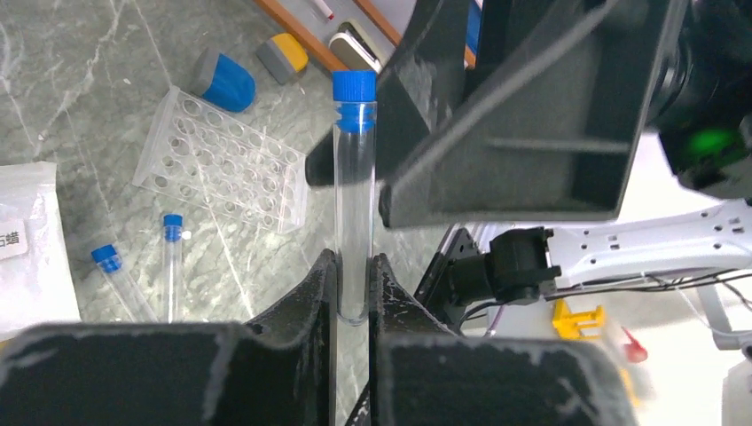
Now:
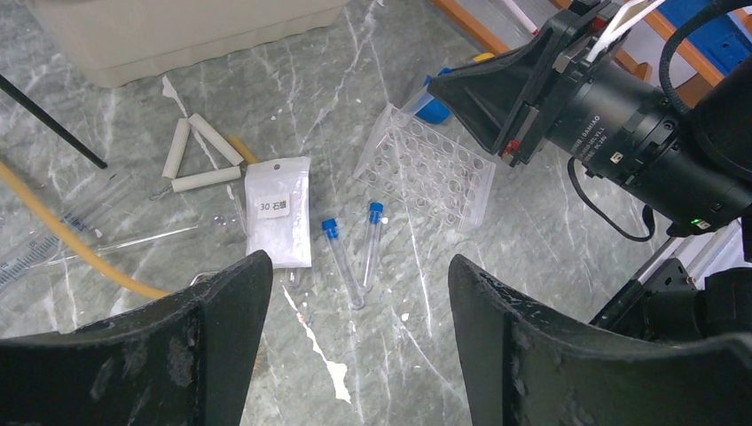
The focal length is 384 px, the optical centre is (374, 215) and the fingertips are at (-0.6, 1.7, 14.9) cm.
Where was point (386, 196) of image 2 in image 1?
[184, 204]
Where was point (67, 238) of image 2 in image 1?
out of view
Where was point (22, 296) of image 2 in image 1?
out of view
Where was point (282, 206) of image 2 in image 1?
[11, 240]
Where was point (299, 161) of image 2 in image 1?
[35, 170]
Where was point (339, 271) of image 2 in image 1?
[130, 314]
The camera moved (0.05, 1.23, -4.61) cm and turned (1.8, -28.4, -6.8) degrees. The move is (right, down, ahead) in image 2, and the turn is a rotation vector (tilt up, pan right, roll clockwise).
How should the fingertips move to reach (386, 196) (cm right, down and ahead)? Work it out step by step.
In image 1: (184, 204)
Lens distortion: small
With the camera's turn undone = (184, 204) rotated by (-1.8, 28.4, 6.8) degrees = (389, 207)
Shift in y = 207 − 196 = 11 px
Pixels from centre = 207 − 215 = -8 px
Depth = (focal length × move down − pixels from centre × move ahead) ÷ shift = (384 × 1.23 − (-8) × (-4.61)) ÷ 11 = (472.32 − 36.88) ÷ 11 = 435.44 ÷ 11 = 39.6 cm
Right of the camera = (x − centre x) × depth ÷ focal length = (386 − 374) × 39.6 ÷ 384 = 1.2 cm
Down from the camera = (y − centre y) × depth ÷ focal length = (196 − 215) × 39.6 ÷ 384 = -2.0 cm
From the fingertips = (right, down, depth) − fingertips = (1.2, -2.0, 39.6) − (-0.6, 1.7, 14.9) = (1.8, -3.7, 24.7) cm
Between the fingers? no
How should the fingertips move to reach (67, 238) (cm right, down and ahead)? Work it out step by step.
In image 1: out of view, so can't triangulate
Depth by eye ≈ 25.5 cm
Right of the camera ≈ -20.7 cm
Down from the camera ≈ 1.5 cm
From the fingertips = (right, down, depth) − fingertips = (-20.7, 1.5, 25.5) − (-0.6, 1.7, 14.9) = (-20.1, -0.2, 10.6) cm
Between the fingers? no
